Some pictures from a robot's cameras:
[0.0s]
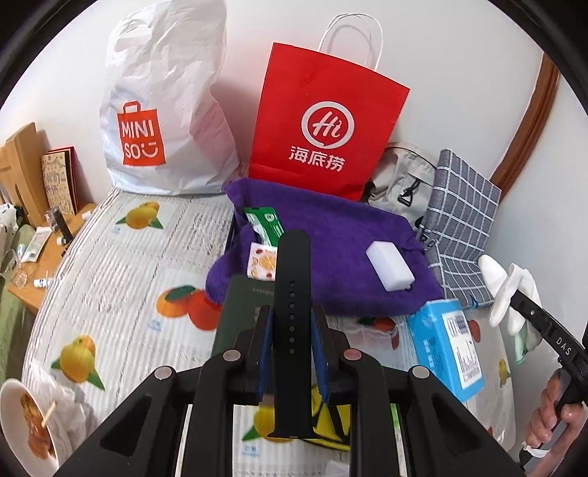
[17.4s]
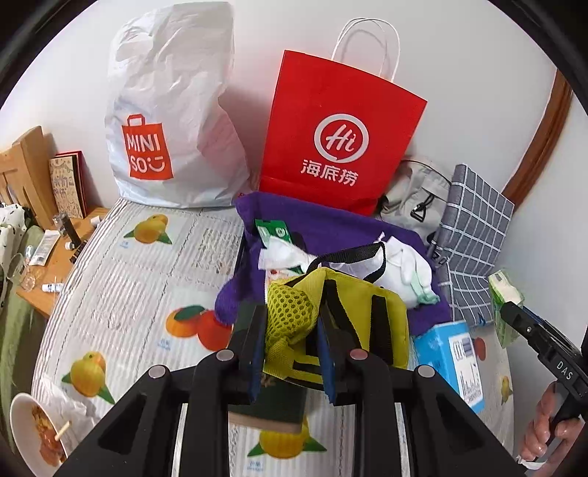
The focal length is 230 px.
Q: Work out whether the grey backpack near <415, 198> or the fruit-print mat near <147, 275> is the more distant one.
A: The grey backpack
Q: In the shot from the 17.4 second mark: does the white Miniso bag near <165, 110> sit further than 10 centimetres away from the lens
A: Yes
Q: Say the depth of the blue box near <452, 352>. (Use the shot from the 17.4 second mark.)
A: Roughly 22.8 centimetres
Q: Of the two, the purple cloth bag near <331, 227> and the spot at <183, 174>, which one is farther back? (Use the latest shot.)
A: The purple cloth bag near <331, 227>
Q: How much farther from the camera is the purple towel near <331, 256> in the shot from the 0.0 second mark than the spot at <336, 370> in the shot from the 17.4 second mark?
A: 27.6 centimetres
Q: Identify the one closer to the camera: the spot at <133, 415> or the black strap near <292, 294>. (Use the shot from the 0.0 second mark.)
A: The spot at <133, 415>
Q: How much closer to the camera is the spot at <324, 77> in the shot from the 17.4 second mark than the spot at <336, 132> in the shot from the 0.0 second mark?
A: 8.9 centimetres
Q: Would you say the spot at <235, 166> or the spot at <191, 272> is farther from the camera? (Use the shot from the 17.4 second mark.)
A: The spot at <235, 166>
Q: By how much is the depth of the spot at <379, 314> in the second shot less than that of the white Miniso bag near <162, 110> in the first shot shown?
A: 6.3 centimetres
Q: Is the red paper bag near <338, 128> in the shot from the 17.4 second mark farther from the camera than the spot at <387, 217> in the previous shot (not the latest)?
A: No
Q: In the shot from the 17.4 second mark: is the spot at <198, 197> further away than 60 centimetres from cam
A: No
